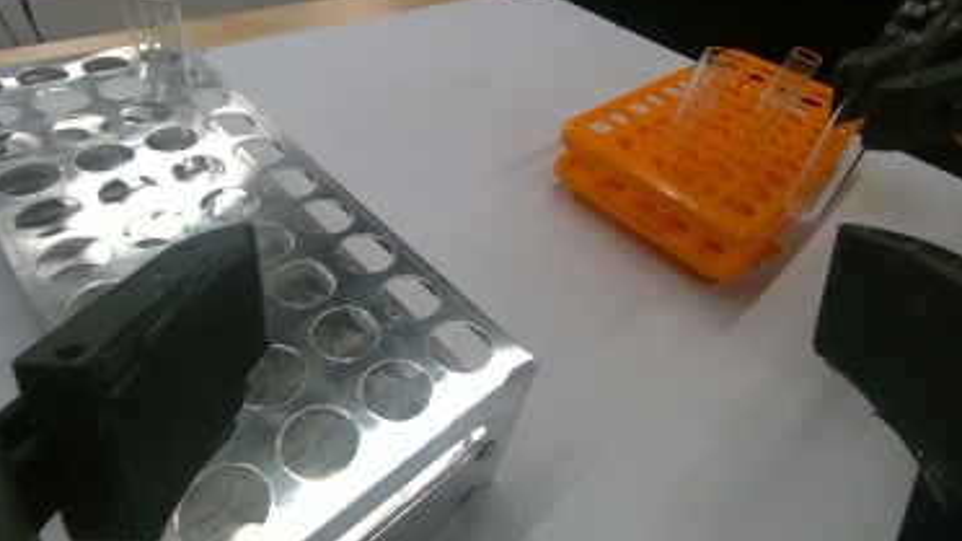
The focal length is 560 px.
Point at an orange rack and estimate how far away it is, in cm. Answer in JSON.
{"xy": [699, 200], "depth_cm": 28.6}
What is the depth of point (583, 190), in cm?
33.6
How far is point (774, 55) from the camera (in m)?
1.046
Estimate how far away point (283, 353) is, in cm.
15.2
